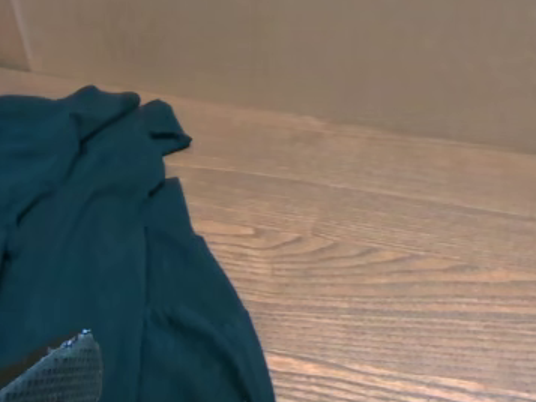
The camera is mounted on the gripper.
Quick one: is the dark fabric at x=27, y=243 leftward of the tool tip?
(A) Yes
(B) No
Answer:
A
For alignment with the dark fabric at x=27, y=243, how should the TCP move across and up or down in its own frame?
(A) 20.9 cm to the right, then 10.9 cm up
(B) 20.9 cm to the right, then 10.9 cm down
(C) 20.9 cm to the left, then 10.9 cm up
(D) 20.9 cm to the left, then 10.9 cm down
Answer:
D
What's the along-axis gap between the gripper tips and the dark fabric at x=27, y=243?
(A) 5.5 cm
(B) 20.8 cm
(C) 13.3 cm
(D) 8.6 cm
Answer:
B
